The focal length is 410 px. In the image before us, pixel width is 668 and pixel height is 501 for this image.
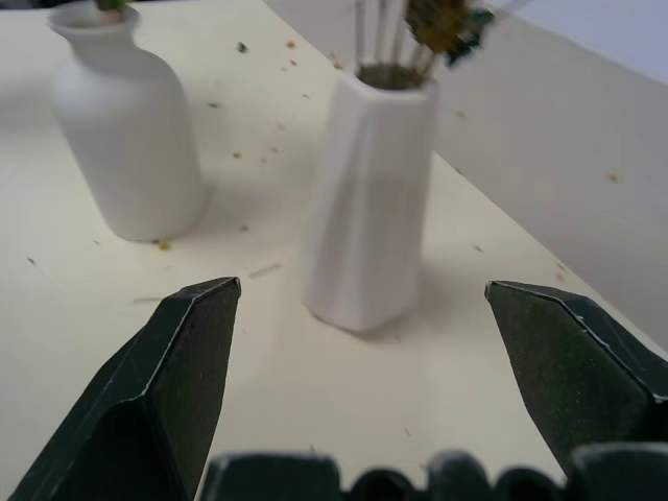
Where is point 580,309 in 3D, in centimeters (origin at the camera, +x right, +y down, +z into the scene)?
(4.5, 1.0, 7.3)

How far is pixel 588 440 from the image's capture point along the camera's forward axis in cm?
6.8

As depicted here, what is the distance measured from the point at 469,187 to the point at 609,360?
358 millimetres

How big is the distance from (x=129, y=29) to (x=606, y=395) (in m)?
0.271

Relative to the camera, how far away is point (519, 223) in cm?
36.6

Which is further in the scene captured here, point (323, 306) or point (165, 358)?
point (323, 306)

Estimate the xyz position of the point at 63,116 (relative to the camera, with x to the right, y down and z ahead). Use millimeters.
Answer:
(-155, -78, 236)

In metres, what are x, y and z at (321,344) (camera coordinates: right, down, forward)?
(-0.005, 0.060, 0.261)

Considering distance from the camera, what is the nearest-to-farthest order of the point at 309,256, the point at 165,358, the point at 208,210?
the point at 165,358, the point at 309,256, the point at 208,210

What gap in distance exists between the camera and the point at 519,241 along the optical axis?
1.147ft

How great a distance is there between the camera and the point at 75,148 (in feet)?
0.822

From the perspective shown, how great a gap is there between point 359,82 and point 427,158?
0.153 feet

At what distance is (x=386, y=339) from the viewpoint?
26.6 centimetres

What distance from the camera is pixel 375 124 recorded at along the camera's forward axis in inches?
7.06

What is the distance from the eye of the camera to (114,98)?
0.754 feet

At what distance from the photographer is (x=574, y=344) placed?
7.1 cm

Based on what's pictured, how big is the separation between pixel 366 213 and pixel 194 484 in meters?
0.156

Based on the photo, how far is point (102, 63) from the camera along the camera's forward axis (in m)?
0.226

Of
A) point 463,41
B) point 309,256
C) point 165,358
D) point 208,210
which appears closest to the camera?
point 165,358

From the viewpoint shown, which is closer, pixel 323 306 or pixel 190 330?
pixel 190 330

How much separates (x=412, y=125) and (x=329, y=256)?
84mm

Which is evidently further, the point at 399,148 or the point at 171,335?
the point at 399,148
